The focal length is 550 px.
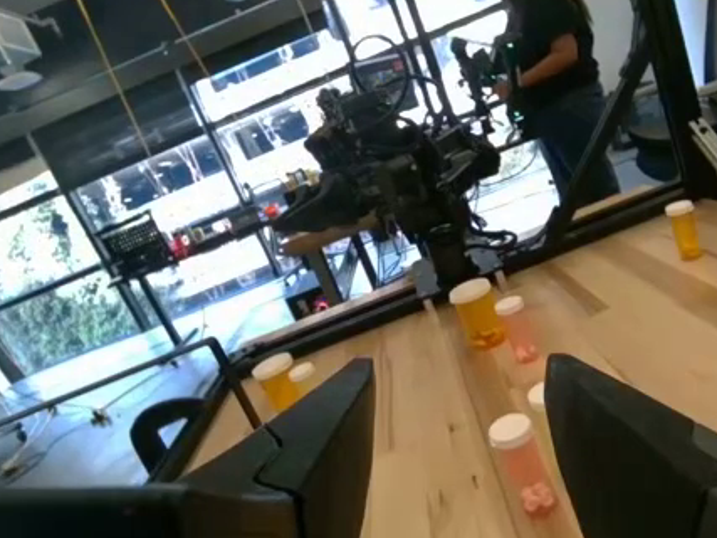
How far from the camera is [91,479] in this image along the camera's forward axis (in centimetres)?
283.9

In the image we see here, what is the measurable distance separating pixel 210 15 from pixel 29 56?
1205 mm

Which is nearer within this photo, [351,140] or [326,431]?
[326,431]

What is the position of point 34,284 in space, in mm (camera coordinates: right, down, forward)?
(-2357, 122, 4190)

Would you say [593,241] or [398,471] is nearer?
[398,471]

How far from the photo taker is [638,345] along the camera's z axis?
45.3cm

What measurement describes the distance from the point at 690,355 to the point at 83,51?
4.330 meters

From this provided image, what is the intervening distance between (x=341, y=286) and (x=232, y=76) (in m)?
2.237

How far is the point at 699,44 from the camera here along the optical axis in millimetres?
2217

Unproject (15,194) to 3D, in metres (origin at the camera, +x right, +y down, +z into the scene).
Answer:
(-2.414, -0.525, 4.088)

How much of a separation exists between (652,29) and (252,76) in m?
3.462

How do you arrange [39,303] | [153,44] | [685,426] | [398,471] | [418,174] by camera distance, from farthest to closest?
[39,303], [153,44], [418,174], [398,471], [685,426]

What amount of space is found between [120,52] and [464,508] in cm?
419.0

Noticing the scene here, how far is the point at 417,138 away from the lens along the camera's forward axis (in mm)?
695

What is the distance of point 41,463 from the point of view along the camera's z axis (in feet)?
11.149

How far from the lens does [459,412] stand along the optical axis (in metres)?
0.478

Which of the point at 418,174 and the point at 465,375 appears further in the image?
the point at 418,174

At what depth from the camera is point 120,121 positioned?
3946 millimetres

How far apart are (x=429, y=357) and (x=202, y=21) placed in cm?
376.3

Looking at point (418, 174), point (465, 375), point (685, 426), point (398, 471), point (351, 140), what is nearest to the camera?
point (685, 426)

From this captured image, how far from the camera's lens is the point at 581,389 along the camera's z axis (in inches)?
3.30

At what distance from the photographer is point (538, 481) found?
32.5 cm

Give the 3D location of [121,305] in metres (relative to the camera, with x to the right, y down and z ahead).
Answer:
(-1.733, 0.271, 4.174)
